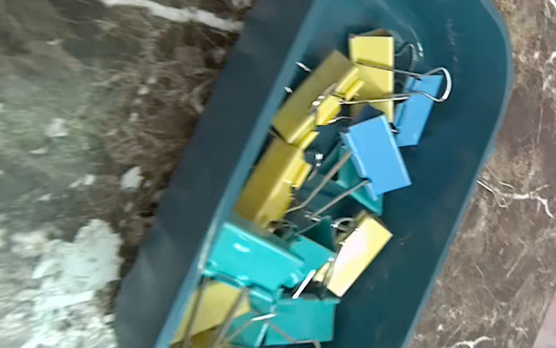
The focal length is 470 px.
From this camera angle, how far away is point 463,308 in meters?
0.463

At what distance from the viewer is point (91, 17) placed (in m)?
0.195

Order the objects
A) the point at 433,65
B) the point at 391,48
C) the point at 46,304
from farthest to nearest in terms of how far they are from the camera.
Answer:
1. the point at 433,65
2. the point at 391,48
3. the point at 46,304

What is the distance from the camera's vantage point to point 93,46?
20.0 centimetres

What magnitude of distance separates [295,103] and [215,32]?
0.165 ft

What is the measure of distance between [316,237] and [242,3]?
0.427 ft

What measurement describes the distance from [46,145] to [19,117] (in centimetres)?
1.4

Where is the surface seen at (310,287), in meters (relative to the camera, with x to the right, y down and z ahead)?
(0.023, 0.064, 0.298)

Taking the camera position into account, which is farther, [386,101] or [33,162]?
[386,101]

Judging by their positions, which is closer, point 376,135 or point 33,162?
point 33,162

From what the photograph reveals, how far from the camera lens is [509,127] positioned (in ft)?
1.321

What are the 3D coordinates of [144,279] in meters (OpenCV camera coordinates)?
(-0.051, 0.039, 0.212)

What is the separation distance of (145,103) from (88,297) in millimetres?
86

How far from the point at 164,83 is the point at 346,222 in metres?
0.133

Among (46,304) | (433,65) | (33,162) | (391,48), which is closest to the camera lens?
(33,162)

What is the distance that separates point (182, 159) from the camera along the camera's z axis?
0.735 ft

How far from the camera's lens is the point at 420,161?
295 mm

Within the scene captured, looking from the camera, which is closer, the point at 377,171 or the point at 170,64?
the point at 170,64

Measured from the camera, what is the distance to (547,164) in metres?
0.477

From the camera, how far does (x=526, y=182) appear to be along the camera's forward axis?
45.7cm

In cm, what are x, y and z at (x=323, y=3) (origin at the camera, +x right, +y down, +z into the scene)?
(1.7, -5.9, 16.8)

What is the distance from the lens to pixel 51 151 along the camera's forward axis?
20.7cm

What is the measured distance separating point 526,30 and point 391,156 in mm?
209
